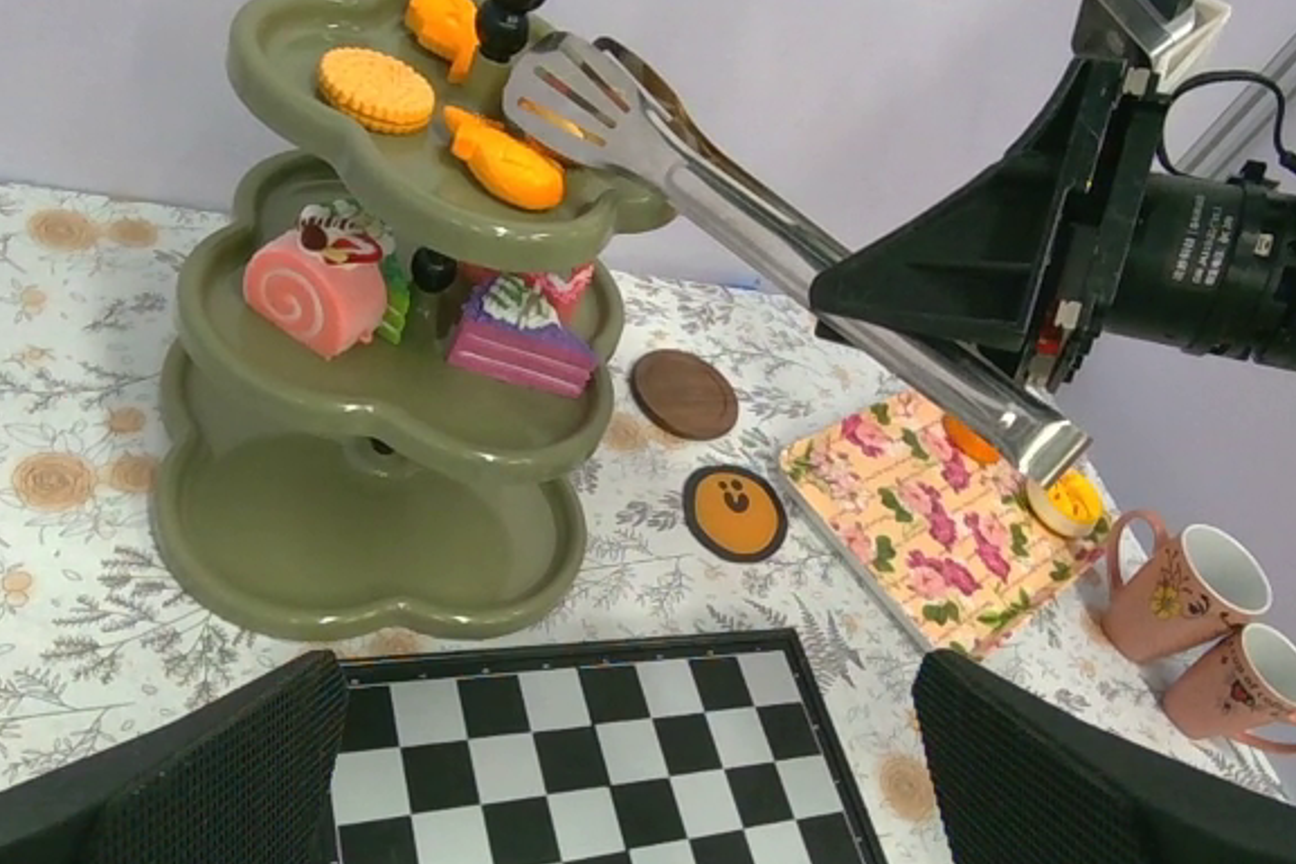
### If the camera panned left, would the green stand at (367,507)'s distance from the centre of the view grow?
no

### Looking from the bottom of the picture upward, is the round orange cookie at (374,88) seen later than the pink roll at (316,298)?
yes

### Suppose the image is mirrored so that its top and bottom trade places. Is the round orange cookie at (374,88) then on the left or right side?
left

### If the screen darkens row by row starting at the bottom, which of the round orange cookie at (374,88) or the pink roll at (316,298) goes dark first?
the pink roll

